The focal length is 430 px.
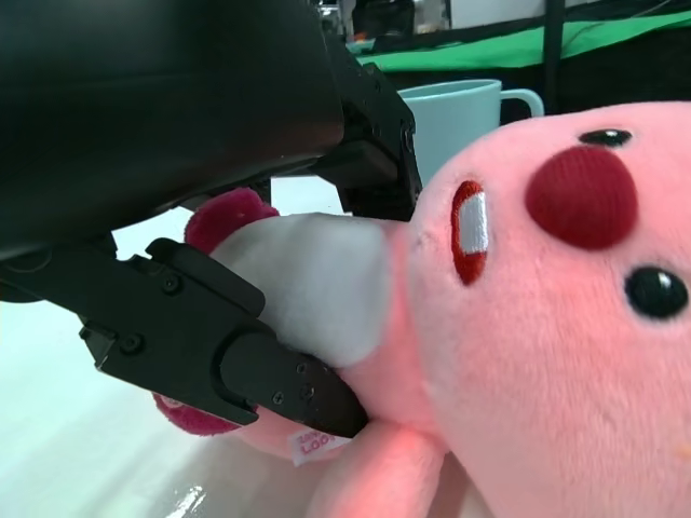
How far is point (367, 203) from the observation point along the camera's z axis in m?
0.15

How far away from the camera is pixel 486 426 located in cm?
8.3

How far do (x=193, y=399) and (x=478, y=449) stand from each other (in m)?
0.06

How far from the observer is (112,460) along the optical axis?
0.16m

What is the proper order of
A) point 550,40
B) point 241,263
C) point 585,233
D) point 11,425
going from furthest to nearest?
point 550,40 → point 11,425 → point 241,263 → point 585,233

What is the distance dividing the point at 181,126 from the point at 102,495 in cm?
14.6

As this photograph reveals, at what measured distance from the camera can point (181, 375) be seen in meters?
0.09

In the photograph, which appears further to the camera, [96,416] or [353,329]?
[96,416]

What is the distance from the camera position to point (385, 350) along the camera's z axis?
0.10 metres

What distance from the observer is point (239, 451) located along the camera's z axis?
15.9cm

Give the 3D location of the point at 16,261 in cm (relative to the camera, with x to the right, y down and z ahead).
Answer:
(-5.2, 0.0, 6.5)

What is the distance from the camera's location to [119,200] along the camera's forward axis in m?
0.06

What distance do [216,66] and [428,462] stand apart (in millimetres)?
93

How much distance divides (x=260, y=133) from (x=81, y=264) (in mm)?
38

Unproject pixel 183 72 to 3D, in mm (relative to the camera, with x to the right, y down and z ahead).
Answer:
(-25, -27, 62)

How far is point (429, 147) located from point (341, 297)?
185 millimetres

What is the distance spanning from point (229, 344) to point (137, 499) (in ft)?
0.31

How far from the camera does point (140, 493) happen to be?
0.15 metres

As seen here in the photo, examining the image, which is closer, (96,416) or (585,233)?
(585,233)

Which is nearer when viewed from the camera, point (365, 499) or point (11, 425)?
point (365, 499)

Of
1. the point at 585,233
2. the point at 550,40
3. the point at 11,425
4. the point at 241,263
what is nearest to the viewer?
the point at 585,233

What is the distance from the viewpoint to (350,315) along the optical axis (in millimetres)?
106

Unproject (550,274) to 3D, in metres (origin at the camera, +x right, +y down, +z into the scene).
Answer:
(0.037, 0.003, 0.079)
